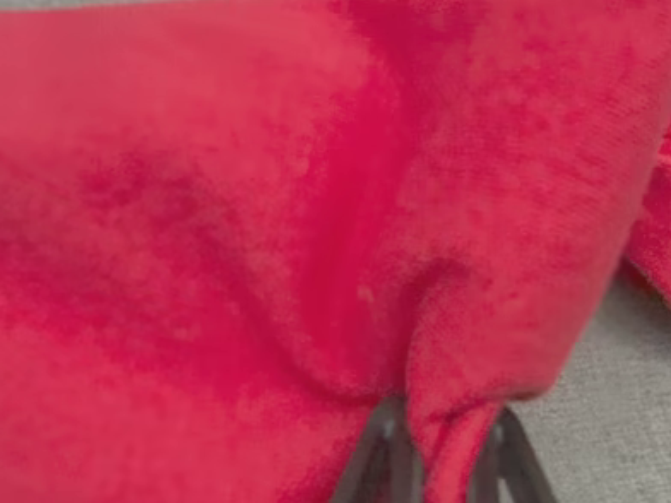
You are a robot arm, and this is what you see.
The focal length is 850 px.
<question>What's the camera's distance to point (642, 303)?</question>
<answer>0.193 m, roughly.</answer>
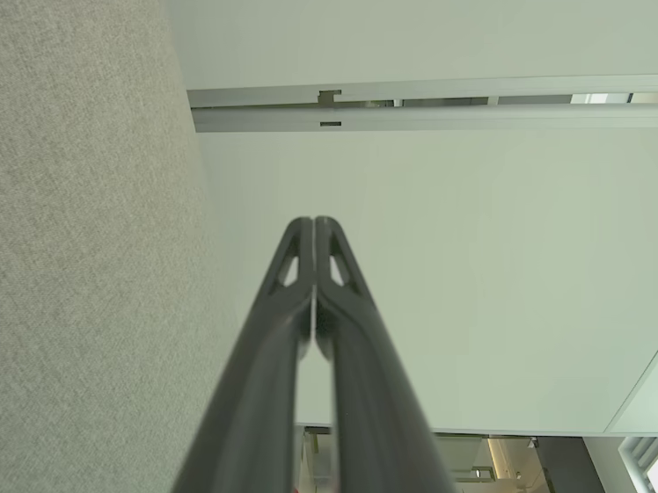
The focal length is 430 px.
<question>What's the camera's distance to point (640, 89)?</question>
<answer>0.664 m, roughly.</answer>
